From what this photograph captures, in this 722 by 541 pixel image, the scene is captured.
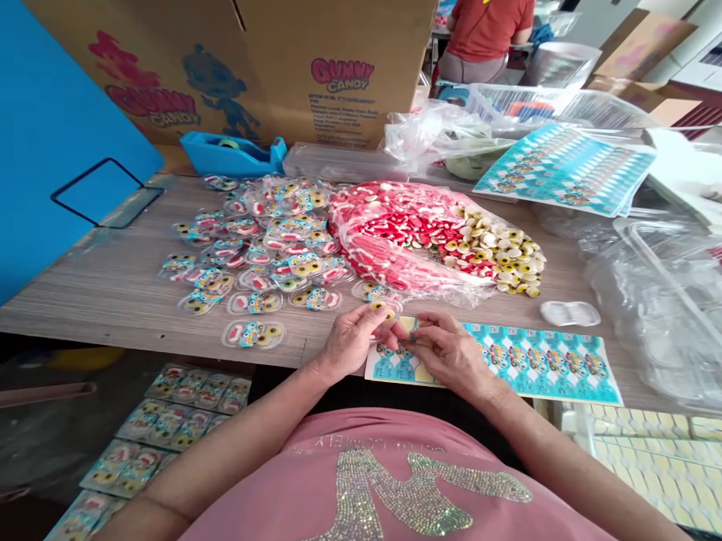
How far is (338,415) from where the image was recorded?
0.28 meters

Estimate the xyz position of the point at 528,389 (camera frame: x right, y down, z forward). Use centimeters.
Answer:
(22.4, 21.0, 31.8)

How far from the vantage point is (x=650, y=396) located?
311 millimetres

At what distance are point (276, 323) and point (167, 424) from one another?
1.391ft

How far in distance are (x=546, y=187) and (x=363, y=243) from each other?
1.120 ft

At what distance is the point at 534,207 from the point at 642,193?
19.0cm

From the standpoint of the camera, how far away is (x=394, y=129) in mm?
426

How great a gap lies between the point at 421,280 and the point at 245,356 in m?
0.29

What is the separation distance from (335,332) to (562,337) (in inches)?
13.44

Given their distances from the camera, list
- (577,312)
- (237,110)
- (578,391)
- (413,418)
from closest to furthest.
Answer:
(413,418) → (578,391) → (577,312) → (237,110)

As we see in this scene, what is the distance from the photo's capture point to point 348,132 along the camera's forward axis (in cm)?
53.7

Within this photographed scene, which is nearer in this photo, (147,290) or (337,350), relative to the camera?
(337,350)

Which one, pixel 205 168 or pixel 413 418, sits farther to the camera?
pixel 205 168

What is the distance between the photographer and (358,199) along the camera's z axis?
41.1 cm

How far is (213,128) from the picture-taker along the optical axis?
22.29 inches

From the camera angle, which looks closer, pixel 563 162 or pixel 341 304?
pixel 341 304

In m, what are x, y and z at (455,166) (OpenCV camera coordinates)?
(0.222, -0.321, 0.562)

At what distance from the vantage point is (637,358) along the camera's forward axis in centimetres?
34.4

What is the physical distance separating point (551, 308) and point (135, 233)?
0.74m

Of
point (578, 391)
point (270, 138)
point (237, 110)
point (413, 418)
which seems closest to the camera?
point (413, 418)

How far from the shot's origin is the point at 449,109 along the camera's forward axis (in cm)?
54.8

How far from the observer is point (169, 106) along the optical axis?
52.2cm

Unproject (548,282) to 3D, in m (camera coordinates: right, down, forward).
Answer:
(0.347, 0.030, 0.440)
